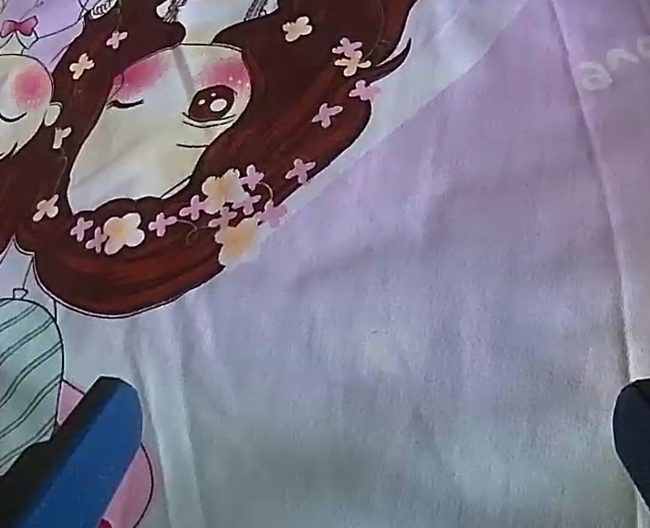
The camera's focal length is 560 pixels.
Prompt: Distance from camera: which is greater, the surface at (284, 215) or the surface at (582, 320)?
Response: the surface at (284, 215)

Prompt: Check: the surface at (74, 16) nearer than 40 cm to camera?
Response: yep

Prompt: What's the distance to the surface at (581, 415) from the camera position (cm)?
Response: about 14.4 cm

